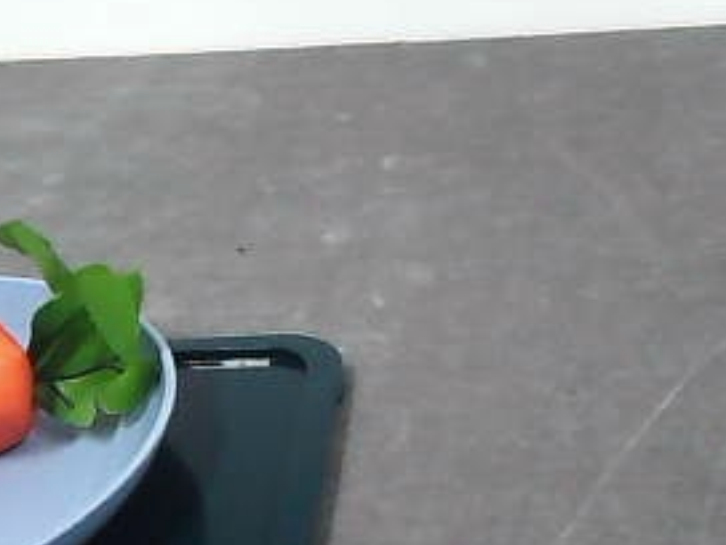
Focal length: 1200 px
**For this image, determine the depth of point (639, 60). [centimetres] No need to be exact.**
About 70 centimetres from the camera.

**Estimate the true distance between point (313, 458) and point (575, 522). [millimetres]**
They're about 80 millimetres apart.

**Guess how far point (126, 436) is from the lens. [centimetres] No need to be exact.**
Its depth is about 36 centimetres.

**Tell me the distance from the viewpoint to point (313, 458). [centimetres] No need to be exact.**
That's 36 centimetres.

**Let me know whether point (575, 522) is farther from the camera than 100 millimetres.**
Yes.

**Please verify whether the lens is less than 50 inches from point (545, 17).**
Yes.

